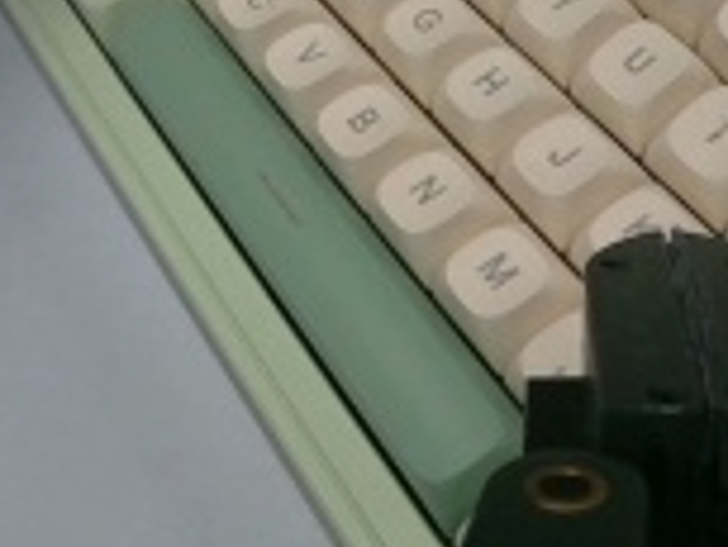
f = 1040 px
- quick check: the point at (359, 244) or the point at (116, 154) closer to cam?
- The point at (359, 244)
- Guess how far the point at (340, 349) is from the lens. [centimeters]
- 15.2 cm
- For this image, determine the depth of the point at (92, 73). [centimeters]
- 20.5 cm
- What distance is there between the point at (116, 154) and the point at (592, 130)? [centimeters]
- 8.6 cm
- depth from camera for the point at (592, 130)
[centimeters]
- 15.3 cm
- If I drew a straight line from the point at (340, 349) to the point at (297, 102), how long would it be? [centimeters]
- 4.7 cm
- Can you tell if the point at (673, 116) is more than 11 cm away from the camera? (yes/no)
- Yes
